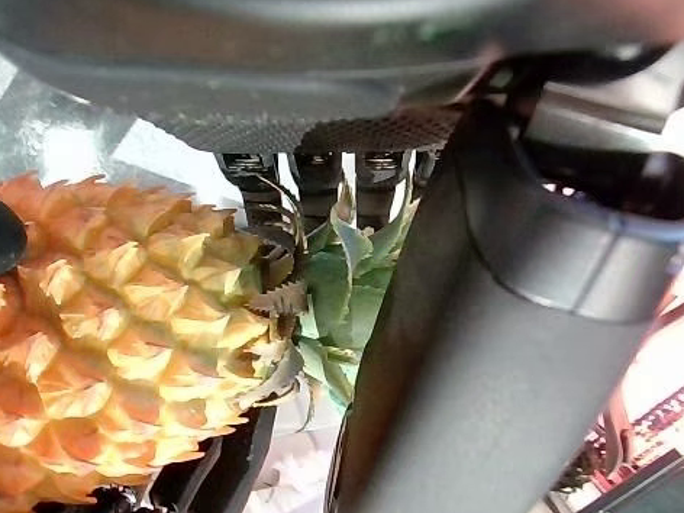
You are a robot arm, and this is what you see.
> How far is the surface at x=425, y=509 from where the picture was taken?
0.075m
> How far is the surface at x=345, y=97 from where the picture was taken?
0.058m
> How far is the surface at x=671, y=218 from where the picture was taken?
0.056m
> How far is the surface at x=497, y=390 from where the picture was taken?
0.059m
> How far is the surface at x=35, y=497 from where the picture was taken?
0.105m
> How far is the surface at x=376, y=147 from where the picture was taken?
0.094m
